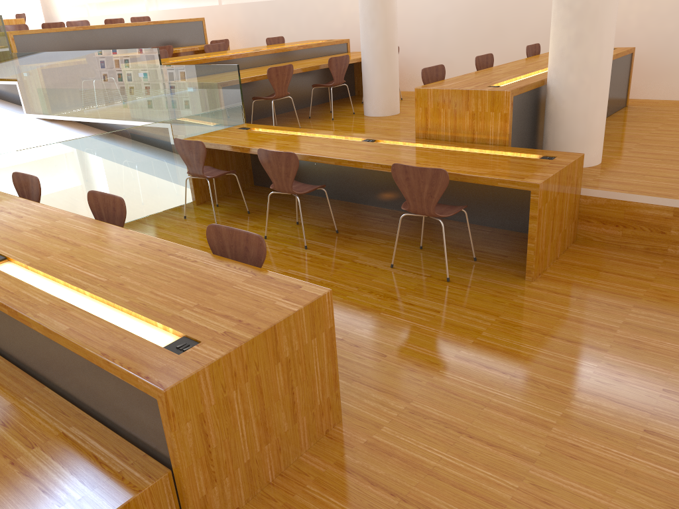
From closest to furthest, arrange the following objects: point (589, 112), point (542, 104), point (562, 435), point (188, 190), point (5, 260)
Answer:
point (562, 435)
point (5, 260)
point (589, 112)
point (542, 104)
point (188, 190)

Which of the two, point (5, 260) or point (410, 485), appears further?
point (5, 260)

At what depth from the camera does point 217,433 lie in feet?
6.14

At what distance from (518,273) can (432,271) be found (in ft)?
1.70

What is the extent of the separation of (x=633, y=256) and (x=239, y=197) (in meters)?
3.35

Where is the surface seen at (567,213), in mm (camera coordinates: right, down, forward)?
(1451, -264, 3747)

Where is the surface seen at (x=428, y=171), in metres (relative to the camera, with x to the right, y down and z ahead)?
(0.51, -0.47, 3.38)

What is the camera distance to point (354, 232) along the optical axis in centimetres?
445

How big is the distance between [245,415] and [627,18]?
21.8 ft

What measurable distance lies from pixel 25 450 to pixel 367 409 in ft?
4.19

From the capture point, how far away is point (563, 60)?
410cm

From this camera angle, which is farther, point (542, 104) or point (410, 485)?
point (542, 104)

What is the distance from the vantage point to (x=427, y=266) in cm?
380

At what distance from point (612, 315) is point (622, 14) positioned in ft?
16.3

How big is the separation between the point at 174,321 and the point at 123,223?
4.63 feet

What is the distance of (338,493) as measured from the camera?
81.5 inches

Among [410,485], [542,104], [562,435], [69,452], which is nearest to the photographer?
[69,452]

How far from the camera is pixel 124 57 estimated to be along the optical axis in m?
6.33

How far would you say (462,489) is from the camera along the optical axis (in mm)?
2049

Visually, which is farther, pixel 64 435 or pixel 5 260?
pixel 5 260

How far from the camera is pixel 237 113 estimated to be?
221 inches

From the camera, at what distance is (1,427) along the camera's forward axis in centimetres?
207

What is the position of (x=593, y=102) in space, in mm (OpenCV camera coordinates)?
(1792, -1073, 4144)
